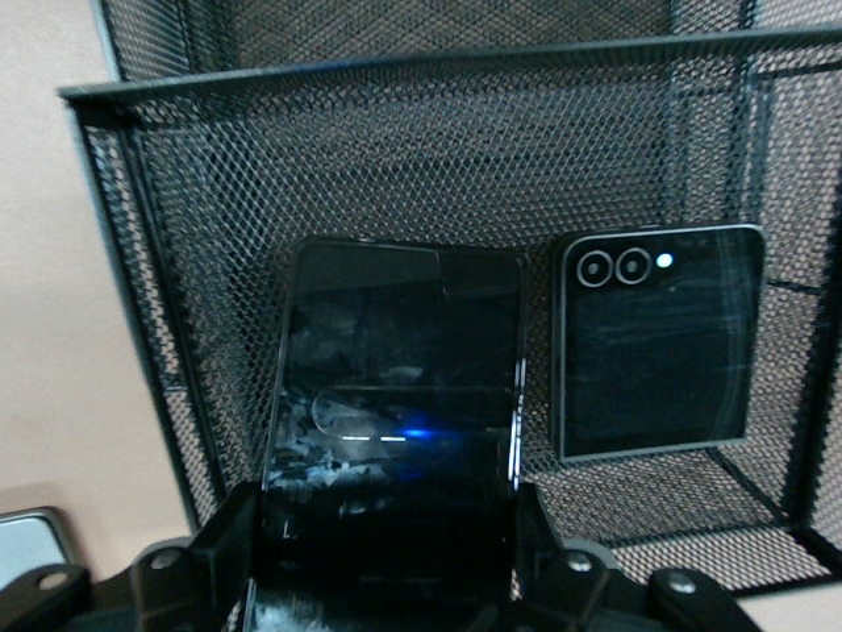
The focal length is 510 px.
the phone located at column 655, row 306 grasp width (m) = 0.072
